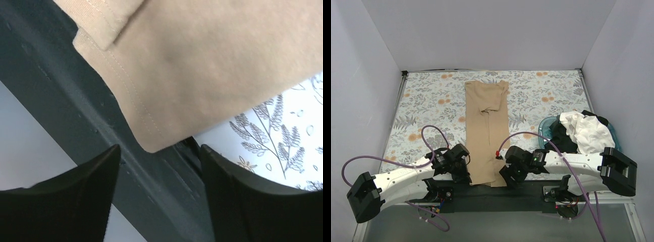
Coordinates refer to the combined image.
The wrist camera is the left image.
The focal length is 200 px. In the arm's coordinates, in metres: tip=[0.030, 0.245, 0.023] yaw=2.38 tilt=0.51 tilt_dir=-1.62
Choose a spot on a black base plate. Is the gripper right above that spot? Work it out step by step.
Black base plate: at (51, 65)
Spot straight below the gripper: (163, 142)
Error right in the image ≈ -0.098 m
Error up in the image ≈ 0.053 m
Image right, in the arm's axes = (cos(yaw), sin(yaw)) = (cos(2.38), sin(2.38)) = (-0.724, 0.690)
Image up, in the arm's axes = (-sin(yaw), cos(yaw)) = (-0.690, -0.724)
Move = error right × image right + error up × image up = -0.098 × (-0.724, 0.690) + 0.053 × (-0.690, -0.724) = (0.034, -0.106) m
Goal = tip + move = (0.030, 0.245) + (0.034, -0.106) = (0.064, 0.139) m
Distance to move = √(0.034² + (-0.106)²) = 0.111 m
Lined up (within 0.02 m)? 0.111 ≥ 0.02, so no
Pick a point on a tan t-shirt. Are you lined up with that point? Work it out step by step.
Tan t-shirt: at (202, 65)
Spot straight below the gripper: (163, 142)
Error right in the image ≈ 0.023 m
Error up in the image ≈ 0.061 m
Image right, in the arm's axes = (cos(yaw), sin(yaw)) = (cos(2.38), sin(2.38)) = (-0.724, 0.690)
Image up, in the arm's axes = (-sin(yaw), cos(yaw)) = (-0.690, -0.724)
Move = error right × image right + error up × image up = 0.023 × (-0.724, 0.690) + 0.061 × (-0.690, -0.724) = (-0.059, -0.028) m
Goal = tip + move = (0.030, 0.245) + (-0.059, -0.028) = (-0.029, 0.217) m
Distance to move = √((-0.059)² + (-0.028)²) = 0.065 m
Lined up (within 0.02 m)? 0.065 ≥ 0.02, so no
